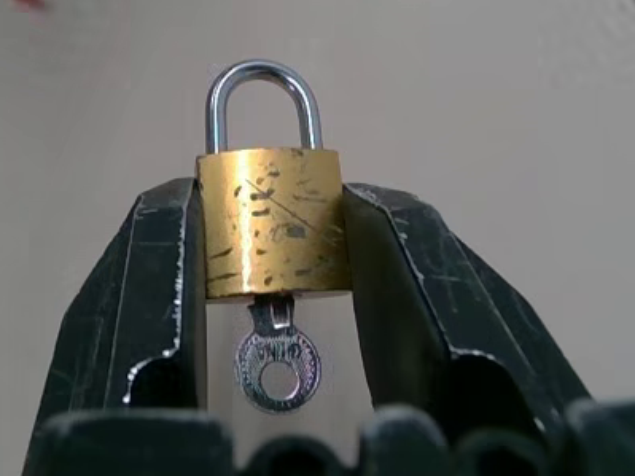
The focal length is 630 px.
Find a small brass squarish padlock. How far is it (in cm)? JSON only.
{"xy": [269, 198], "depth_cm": 9.7}
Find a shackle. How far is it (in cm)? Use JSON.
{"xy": [244, 70], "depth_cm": 12.1}
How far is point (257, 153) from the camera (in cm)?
10.0
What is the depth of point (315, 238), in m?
0.096
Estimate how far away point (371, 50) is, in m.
0.187
